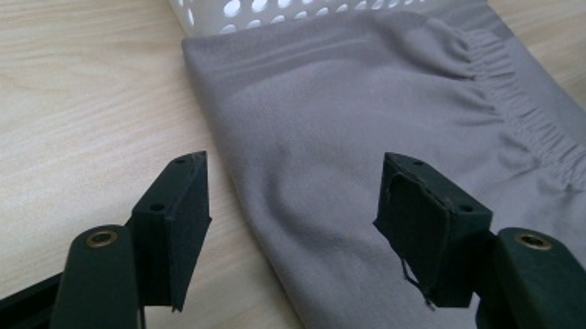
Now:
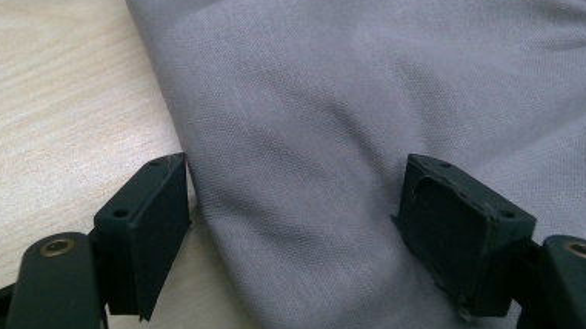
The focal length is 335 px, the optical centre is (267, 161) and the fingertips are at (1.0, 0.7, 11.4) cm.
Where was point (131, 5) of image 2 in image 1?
[193, 73]
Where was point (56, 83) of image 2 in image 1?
[131, 119]
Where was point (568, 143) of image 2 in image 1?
[469, 184]
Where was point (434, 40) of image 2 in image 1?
[394, 112]
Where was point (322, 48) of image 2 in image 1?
[325, 112]
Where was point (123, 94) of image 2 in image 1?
[182, 131]
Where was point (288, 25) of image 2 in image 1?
[305, 97]
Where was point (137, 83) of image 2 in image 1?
[191, 124]
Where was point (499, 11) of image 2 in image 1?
[432, 98]
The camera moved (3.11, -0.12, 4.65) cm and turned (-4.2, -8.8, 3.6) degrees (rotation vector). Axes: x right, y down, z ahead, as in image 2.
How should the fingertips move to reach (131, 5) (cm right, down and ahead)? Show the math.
Match in image 1: (193, 73)
Lens distortion: small
With the camera's turn undone = (193, 73) rotated by (4.2, 8.8, -3.6) degrees = (238, 52)
Disparity in x = 238 - 131 = 107 px
Pixels from centre = 238 - 267 = -29 px
Depth = (focal length · move right - pixels from centre · move ahead) / disparity = (335 · 3.11 - (-29) · 4.65) / 107 = (1041.85 - (-134.85)) / 107 = 1176.7 / 107 = 11.0 cm
Right of the camera = (x - centre x) · depth / focal length = (131 - 267) · 11.0 / 335 = -4.5 cm
Down from the camera = (y - centre y) · depth / focal length = (5 - 161) · 11.0 / 335 = -5.1 cm
Offset = (right, down, depth) - fingertips = (-4.5, -5.1, 11.0) - (1.0, 0.7, 11.4) = (-5.5, -5.8, -0.4) cm
Is that point where the fingertips would close? no
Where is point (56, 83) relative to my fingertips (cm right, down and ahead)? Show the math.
Match in image 1: (131, 119)
Lens distortion: small
With the camera's turn undone = (131, 119) rotated by (4.2, 8.8, -3.6) degrees = (184, 103)
Disparity in x = 184 - 56 = 128 px
Pixels from centre = 184 - 267 = -83 px
Depth = (focal length · move right - pixels from centre · move ahead) / disparity = (335 · 3.11 - (-83) · 4.65) / 128 = (1041.85 - (-385.95)) / 128 = 1427.8 / 128 = 11.2 cm
Right of the camera = (x - centre x) · depth / focal length = (56 - 267) · 11.2 / 335 = -7.1 cm
Down from the camera = (y - centre y) · depth / focal length = (83 - 161) · 11.2 / 335 = -2.6 cm
Offset = (right, down, depth) - fingertips = (-7.1, -2.6, 11.2) - (1.0, 0.7, 11.4) = (-8.1, -3.3, -0.2) cm
Is that point where the fingertips would close? no
